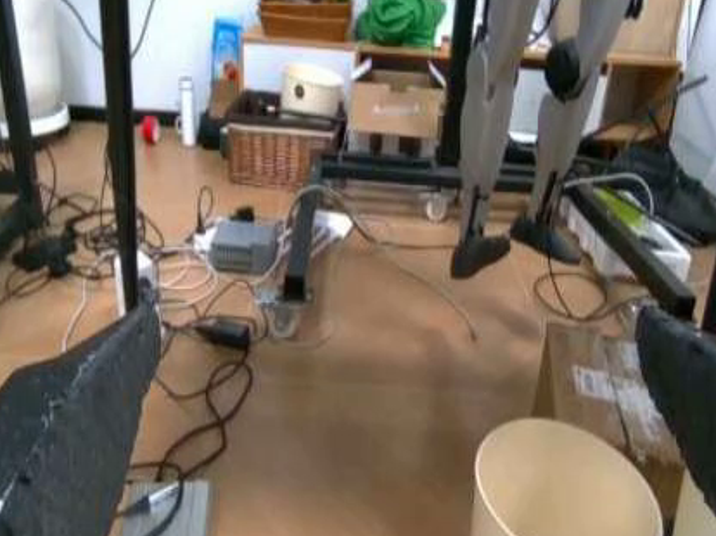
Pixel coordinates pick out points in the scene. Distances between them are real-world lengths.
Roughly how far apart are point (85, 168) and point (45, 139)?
1.180 ft

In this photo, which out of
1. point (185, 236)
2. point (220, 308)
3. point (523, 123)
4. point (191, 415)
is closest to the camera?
point (191, 415)

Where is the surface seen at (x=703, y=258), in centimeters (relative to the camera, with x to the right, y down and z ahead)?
(119.1, -2.3, 196.6)

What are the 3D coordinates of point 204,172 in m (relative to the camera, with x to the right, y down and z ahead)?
(-0.631, -0.295, 2.310)

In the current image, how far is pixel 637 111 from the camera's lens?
247.4 cm

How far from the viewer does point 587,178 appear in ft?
6.607

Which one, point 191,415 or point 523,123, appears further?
point 523,123

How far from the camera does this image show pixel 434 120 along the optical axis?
2.084 metres

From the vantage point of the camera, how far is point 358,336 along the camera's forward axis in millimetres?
1454

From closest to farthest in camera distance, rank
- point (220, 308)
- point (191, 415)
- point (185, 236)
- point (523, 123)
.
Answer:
point (191, 415) → point (220, 308) → point (185, 236) → point (523, 123)

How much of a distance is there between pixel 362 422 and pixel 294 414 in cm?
14.7

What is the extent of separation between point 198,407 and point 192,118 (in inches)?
61.13

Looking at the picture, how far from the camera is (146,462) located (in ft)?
3.427

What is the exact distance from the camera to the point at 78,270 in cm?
159.4

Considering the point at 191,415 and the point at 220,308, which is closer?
the point at 191,415

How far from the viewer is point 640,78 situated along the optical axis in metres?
2.433

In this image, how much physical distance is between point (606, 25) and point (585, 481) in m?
0.779

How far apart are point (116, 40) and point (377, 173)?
114.8 cm

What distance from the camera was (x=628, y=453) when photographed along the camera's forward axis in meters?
0.841

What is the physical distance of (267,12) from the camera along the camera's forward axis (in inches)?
90.78

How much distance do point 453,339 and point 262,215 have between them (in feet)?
2.828

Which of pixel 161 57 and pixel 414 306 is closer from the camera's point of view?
pixel 414 306

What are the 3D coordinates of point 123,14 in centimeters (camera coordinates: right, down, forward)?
(-40.2, -32.5, 96.4)
